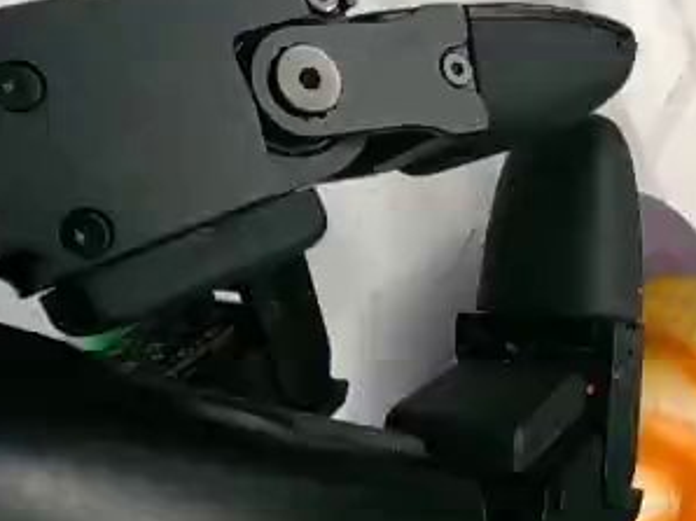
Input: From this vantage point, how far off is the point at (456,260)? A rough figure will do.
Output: about 25cm
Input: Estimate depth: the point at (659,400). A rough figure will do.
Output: about 25cm
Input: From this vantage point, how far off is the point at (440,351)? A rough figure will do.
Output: about 24cm
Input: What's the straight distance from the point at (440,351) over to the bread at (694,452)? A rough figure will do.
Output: about 8cm
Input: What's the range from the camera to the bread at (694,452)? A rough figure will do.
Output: about 25cm
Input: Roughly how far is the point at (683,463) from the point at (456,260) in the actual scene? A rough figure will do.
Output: about 9cm
